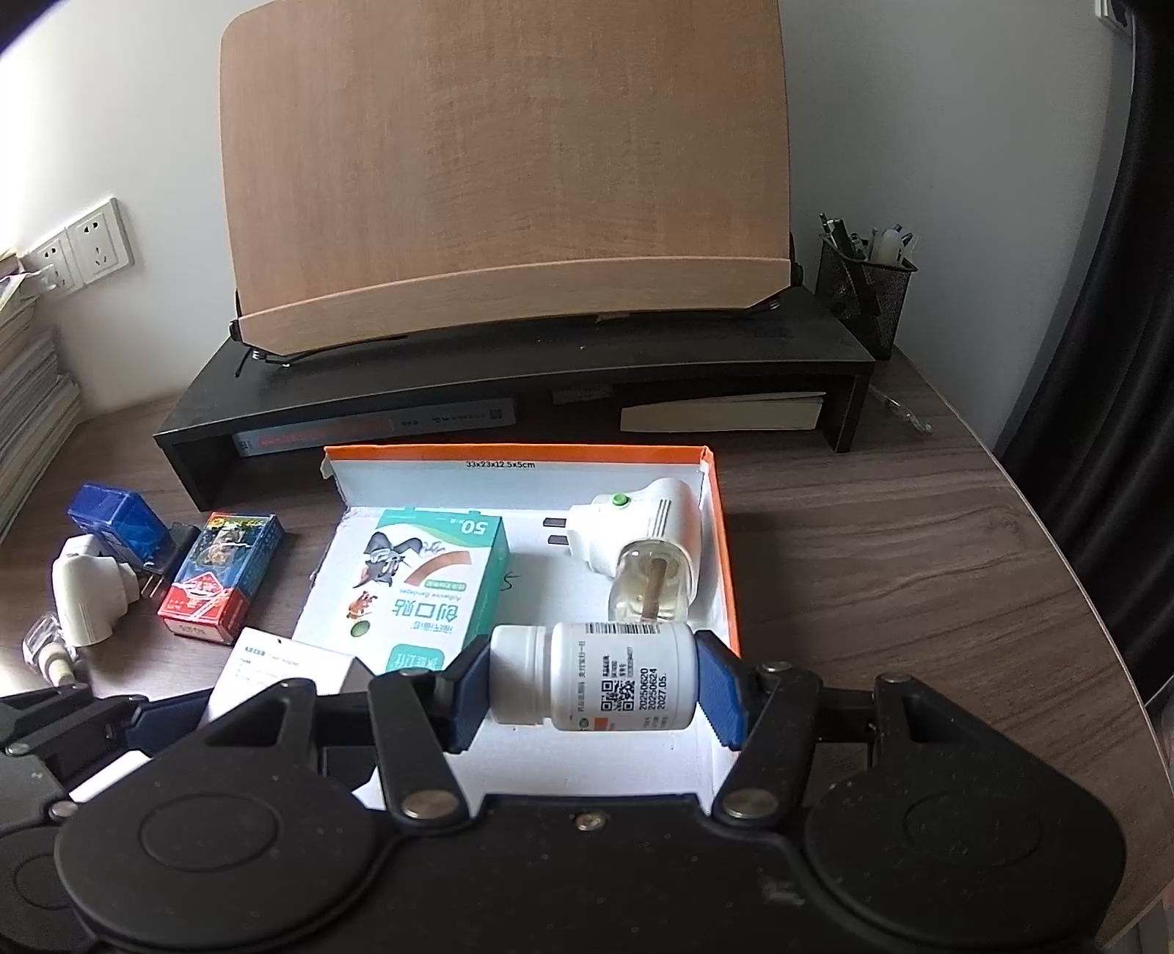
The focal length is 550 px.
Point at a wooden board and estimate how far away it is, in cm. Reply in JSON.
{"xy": [397, 140], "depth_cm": 27.2}
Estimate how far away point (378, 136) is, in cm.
26.9
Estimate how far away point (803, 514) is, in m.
0.32
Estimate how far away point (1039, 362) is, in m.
0.55
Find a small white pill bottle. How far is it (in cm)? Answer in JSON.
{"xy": [588, 677], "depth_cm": 12.5}
